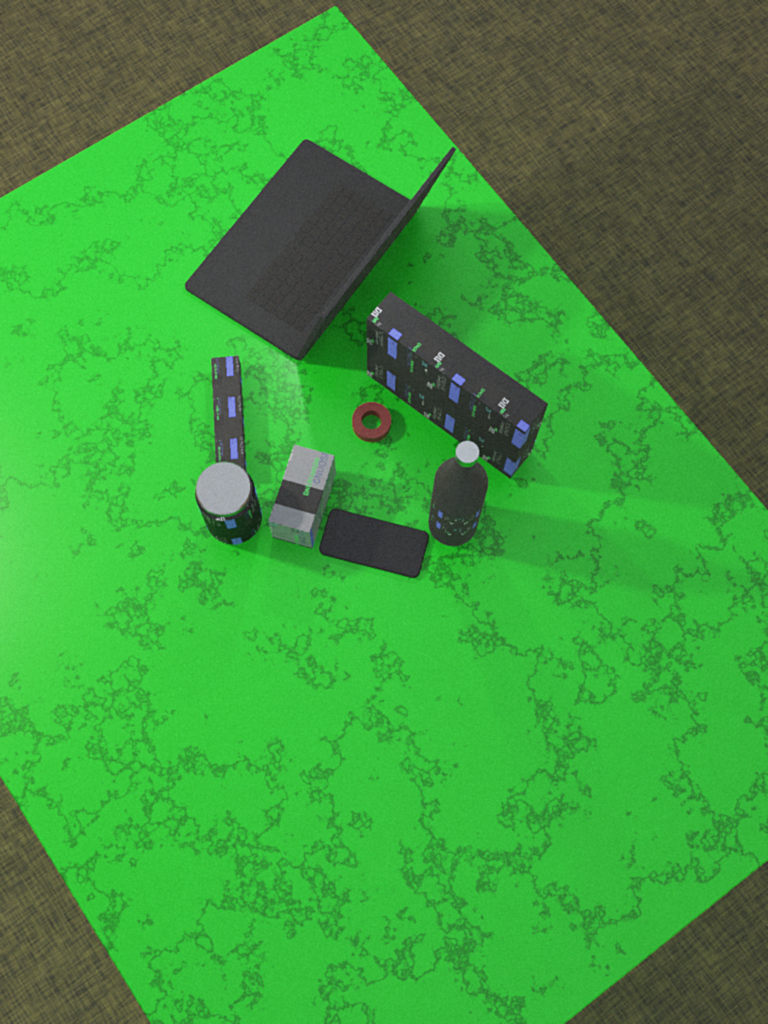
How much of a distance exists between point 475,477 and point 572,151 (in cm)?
165.3

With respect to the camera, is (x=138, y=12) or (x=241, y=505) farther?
(x=138, y=12)

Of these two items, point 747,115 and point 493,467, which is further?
point 747,115

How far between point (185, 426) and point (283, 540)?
0.808 feet

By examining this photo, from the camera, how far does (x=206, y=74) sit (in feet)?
10.103

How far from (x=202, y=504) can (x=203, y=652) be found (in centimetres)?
23.2

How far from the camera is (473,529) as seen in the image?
1.809 metres

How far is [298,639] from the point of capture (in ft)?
5.922

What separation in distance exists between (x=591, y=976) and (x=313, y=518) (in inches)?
29.34

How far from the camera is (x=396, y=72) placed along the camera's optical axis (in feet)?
10.127

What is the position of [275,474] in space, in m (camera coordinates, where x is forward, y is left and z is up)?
(1.887, 0.169, 0.058)

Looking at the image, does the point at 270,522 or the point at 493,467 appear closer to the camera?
the point at 270,522

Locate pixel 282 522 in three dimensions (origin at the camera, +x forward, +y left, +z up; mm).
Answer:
(1775, 148, -15)

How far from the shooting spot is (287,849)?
171.0 cm

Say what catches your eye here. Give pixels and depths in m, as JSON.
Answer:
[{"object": "box", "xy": [228, 410], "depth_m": 1.880}]

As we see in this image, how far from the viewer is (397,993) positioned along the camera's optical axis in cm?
165.2

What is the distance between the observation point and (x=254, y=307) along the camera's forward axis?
196.4 cm

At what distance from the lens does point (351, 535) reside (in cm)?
184.8
